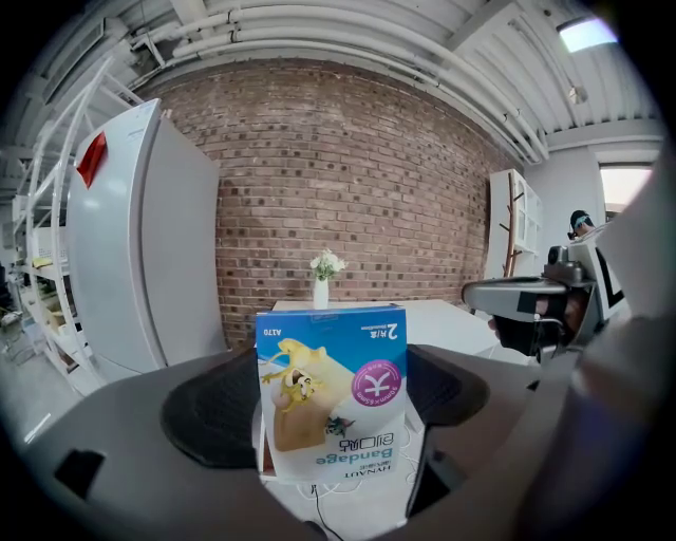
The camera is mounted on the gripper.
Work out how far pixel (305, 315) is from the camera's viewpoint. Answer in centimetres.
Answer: Its depth is about 7.6 cm.
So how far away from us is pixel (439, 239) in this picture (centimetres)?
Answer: Somewhere near 106.3 cm.
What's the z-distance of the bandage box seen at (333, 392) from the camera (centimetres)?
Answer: Maybe 6.9 cm.
